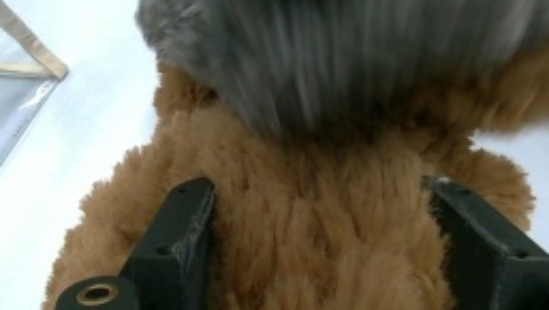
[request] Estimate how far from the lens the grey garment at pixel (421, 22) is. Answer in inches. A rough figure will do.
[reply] The camera sees the grey garment at pixel (421, 22) at a depth of 3 in.
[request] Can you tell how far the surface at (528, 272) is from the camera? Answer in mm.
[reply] The camera is separated from the surface at (528, 272) by 69 mm.
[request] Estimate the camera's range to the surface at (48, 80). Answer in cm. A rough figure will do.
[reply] The range from the camera to the surface at (48, 80) is 29 cm.
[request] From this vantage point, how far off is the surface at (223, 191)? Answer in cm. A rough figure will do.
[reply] In this image, the depth of the surface at (223, 191) is roughly 10 cm.
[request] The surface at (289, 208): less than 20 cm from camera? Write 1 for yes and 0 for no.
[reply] 1
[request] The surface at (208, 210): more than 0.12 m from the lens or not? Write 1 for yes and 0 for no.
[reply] 0
